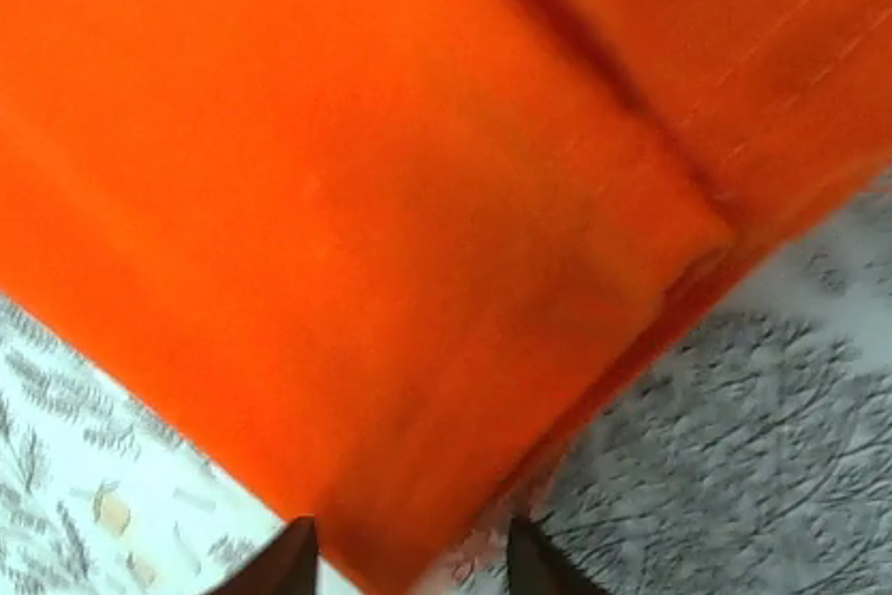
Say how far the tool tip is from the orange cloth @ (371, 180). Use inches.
around 2.4 inches
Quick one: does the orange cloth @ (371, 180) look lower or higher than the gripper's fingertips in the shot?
higher
